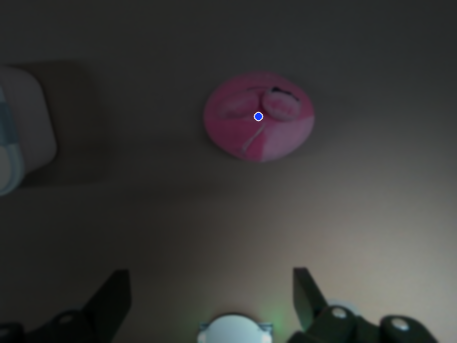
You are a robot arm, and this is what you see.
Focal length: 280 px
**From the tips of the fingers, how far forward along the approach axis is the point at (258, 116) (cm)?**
25.0cm

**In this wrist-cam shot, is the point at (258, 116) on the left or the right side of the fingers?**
right

